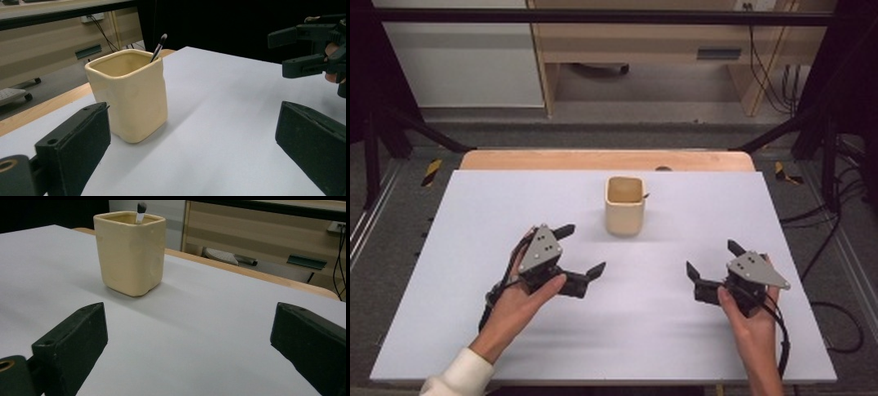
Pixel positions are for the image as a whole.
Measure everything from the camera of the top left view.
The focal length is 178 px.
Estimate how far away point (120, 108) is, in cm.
21.4
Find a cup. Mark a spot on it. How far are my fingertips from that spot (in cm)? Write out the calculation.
Where the fingertips would meet: pixel (188, 109), depth ≈ 11.4 cm
Cup: pixel (128, 94), depth ≈ 20.4 cm
Ahead = object depth − fingertip depth = 20.4 − 11.4 = 9.0 cm
Right of the fingertips ≈ -6.1 cm
Down from the fingertips ≈ -1.2 cm
Total distance = √(ahead² + right² + down²) = √(9.0² + (-6.1)² + (-1.2)²) = 10.9 cm
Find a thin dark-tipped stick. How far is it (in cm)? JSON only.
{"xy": [158, 46], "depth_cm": 22.8}
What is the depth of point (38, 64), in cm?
116.9
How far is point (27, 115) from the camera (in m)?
0.361
